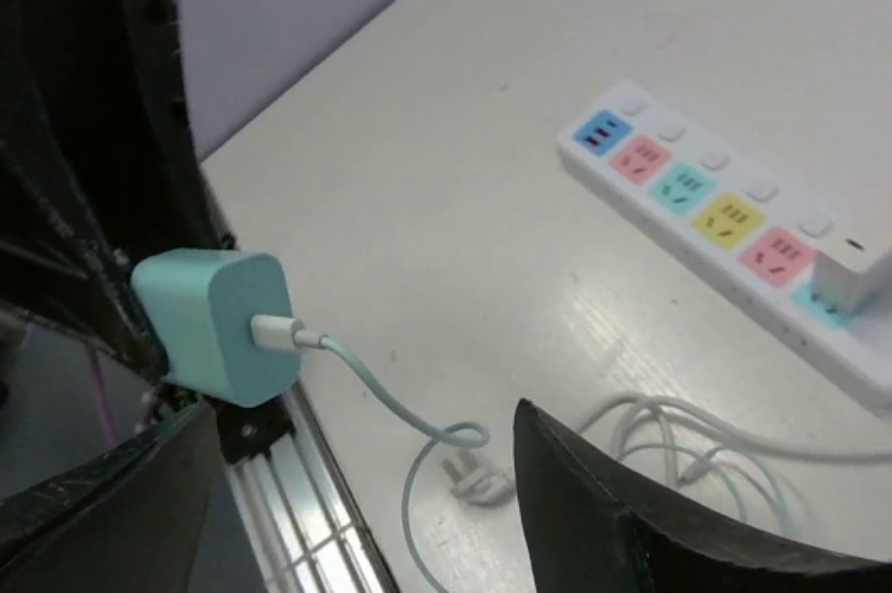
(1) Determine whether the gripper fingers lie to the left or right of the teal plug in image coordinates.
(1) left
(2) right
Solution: 2
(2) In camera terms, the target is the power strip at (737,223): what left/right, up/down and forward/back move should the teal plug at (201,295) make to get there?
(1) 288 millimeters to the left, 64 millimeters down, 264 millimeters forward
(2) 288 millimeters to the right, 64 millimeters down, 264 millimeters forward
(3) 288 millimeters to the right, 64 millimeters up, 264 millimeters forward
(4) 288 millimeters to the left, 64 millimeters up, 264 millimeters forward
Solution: 3
